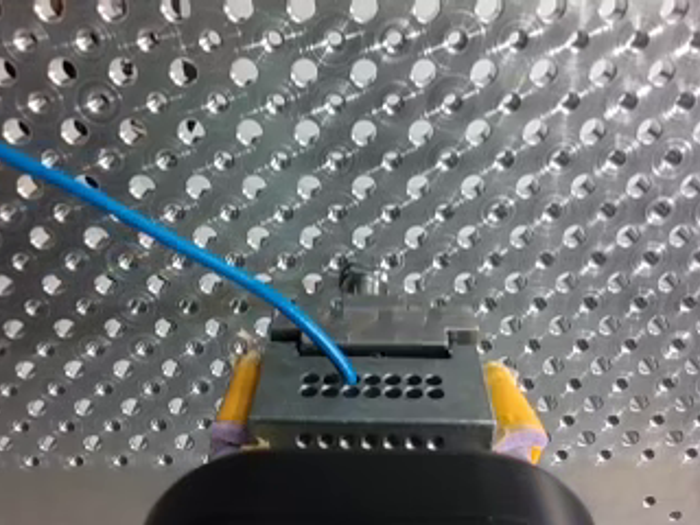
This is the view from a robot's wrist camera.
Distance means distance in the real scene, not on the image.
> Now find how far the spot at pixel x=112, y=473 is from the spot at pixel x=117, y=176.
14.4 cm.
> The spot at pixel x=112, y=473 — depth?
30.2 cm.
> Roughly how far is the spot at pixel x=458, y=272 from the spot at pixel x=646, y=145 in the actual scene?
8.0 cm.
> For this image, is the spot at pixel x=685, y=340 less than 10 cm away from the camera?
No.
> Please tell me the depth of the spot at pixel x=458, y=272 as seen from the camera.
25.5 cm.
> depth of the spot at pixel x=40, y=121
23.1 cm.
